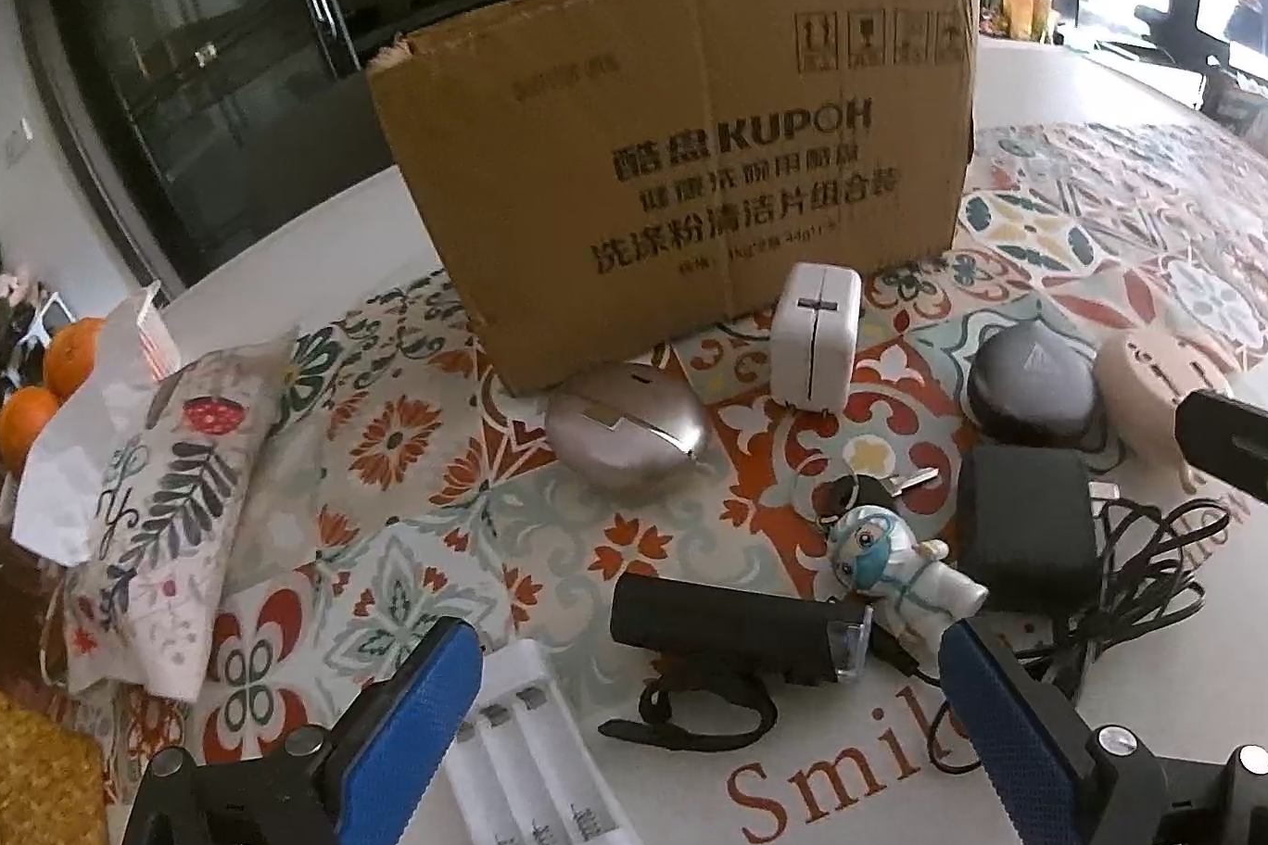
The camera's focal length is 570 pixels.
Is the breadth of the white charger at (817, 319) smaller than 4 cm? yes
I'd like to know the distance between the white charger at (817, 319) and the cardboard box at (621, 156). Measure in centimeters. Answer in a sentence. The white charger at (817, 319) and the cardboard box at (621, 156) are 8.7 cm apart.
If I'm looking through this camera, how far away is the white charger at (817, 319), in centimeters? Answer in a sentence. Relative to the camera, the white charger at (817, 319) sits at a depth of 18.9 cm.
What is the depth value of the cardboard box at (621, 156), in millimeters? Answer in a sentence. From where the picture was taken, the cardboard box at (621, 156) is about 170 mm away.
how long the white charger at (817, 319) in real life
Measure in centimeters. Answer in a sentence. The longest measurement of the white charger at (817, 319) is around 5.5 cm.
